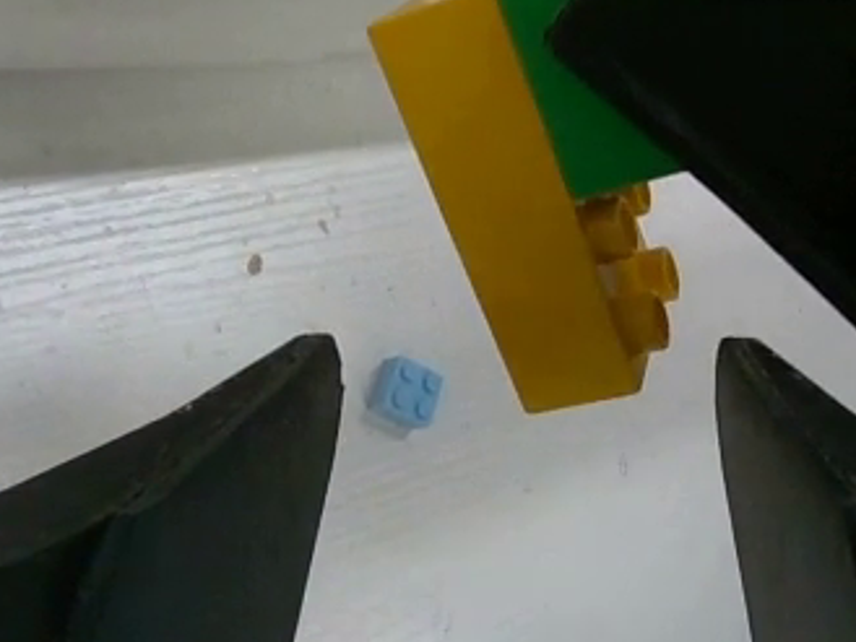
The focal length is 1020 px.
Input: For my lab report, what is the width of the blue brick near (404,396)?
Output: 2.0 centimetres.
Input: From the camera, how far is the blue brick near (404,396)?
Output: 28.8 centimetres.
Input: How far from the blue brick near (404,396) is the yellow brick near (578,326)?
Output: 15.0 centimetres.
